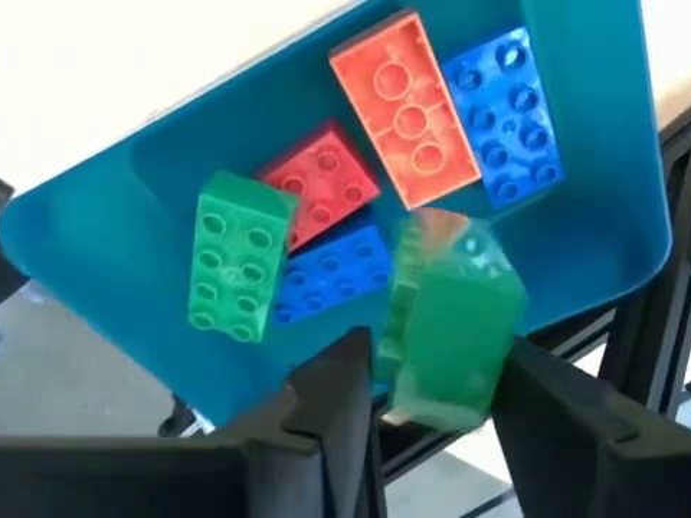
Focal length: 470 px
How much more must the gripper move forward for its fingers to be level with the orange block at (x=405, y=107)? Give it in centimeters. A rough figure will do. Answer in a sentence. Counting only the direction the gripper points, the orange block at (x=405, y=107) is ahead of the jaw tips by 7 cm.
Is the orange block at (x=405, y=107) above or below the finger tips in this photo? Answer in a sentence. The orange block at (x=405, y=107) appears above the finger tips in the photo.
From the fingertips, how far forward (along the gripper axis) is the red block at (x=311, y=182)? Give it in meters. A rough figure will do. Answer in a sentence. The forward distance from the fingertips along the gripper's pointing direction to the red block at (x=311, y=182) is 0.08 m.
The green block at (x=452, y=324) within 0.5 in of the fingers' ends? nope
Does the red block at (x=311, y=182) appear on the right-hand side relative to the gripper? nope
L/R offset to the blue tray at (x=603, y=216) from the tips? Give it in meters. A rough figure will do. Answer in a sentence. With respect to the gripper tips, the lateral displacement of the blue tray at (x=603, y=216) is 0.07 m to the right.
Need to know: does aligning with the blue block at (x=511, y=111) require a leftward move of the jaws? nope
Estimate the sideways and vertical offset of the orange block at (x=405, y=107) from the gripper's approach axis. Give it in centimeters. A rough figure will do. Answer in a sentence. To center the orange block at (x=405, y=107) on the tool axis, the gripper moves 1 cm to the left and 5 cm up.
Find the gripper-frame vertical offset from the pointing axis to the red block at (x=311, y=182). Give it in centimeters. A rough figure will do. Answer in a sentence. For the arm to point straight at the red block at (x=311, y=182), its up/down shift in the gripper's frame is 2 cm up.
